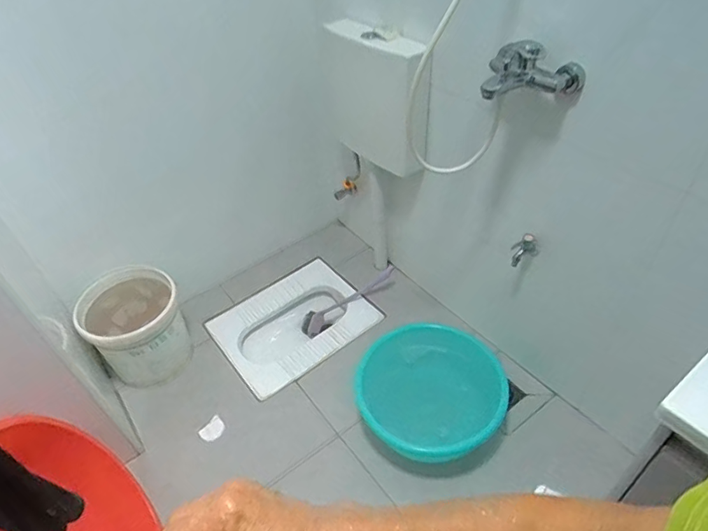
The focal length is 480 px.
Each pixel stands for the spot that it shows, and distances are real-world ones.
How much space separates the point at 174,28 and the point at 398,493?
184.5 cm

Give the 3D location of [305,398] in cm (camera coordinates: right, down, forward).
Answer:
(-15.7, 42.9, 153.9)

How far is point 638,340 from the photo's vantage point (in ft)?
4.275

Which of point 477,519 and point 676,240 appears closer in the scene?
point 477,519

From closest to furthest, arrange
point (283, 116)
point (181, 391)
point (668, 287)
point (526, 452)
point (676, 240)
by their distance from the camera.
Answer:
point (676, 240), point (668, 287), point (526, 452), point (181, 391), point (283, 116)

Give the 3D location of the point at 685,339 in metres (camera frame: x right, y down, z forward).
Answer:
(0.842, 0.188, 1.215)

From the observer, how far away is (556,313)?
148.0 centimetres

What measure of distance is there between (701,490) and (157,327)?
4.754 ft

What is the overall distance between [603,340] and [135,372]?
57.23 inches

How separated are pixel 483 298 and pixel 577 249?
469 mm

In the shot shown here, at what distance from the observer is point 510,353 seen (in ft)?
5.735

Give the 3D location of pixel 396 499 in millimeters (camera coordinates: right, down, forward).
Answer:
(120, 664, 1357)

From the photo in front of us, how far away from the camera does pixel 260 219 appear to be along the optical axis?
2.200 m

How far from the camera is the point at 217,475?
4.927ft

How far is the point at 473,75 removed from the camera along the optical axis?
1.092 m

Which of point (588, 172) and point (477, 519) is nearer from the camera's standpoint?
point (477, 519)

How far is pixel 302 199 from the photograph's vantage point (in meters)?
2.068

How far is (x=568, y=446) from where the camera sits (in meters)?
1.442

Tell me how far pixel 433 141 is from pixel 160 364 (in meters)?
1.135

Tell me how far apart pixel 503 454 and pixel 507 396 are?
0.563 feet

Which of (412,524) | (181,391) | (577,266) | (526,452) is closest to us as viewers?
(412,524)

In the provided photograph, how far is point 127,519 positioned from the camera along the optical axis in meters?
1.239

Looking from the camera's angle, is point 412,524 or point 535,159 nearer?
point 412,524
